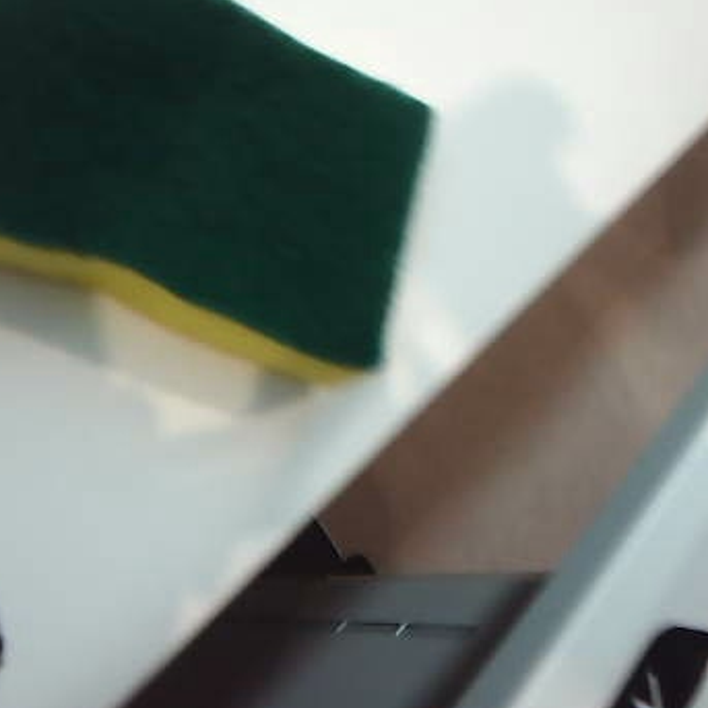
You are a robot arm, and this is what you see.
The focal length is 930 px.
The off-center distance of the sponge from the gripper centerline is 5 centimetres left.
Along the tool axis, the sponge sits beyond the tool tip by 11 centimetres.
